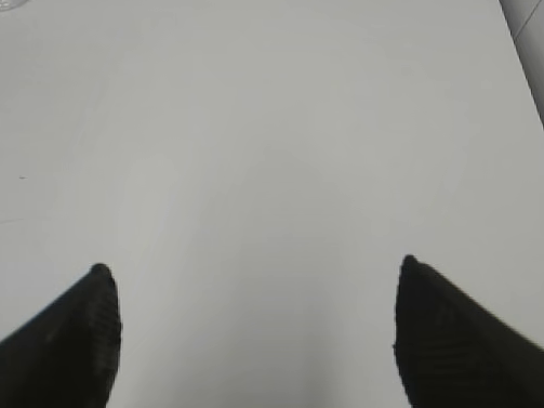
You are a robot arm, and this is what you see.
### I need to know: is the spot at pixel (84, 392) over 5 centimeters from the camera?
yes

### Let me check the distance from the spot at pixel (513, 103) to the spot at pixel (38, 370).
52.9 centimeters

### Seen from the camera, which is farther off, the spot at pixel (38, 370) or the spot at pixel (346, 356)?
the spot at pixel (346, 356)

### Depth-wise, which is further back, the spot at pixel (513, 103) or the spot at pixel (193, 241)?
the spot at pixel (513, 103)

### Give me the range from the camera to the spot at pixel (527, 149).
48.9 centimeters

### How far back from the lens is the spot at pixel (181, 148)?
43.2 centimeters

